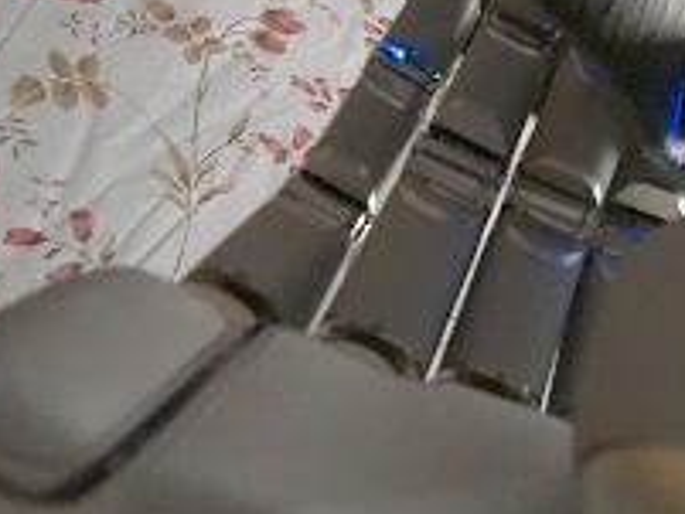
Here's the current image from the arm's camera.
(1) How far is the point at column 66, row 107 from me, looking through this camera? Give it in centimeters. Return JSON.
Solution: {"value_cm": 63.0}
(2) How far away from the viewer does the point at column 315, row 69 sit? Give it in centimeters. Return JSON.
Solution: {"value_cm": 75.0}
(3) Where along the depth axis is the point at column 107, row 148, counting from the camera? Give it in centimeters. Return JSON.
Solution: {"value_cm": 63.1}
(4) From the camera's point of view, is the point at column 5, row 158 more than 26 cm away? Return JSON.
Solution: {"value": true}
